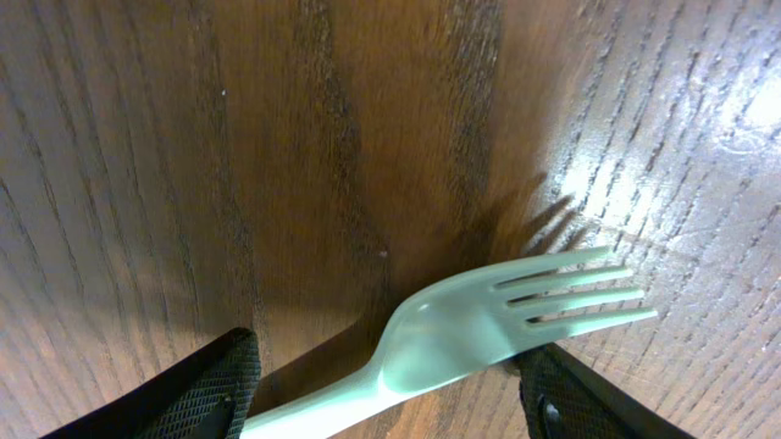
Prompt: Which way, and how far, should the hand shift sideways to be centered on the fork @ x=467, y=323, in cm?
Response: Right 2 centimetres

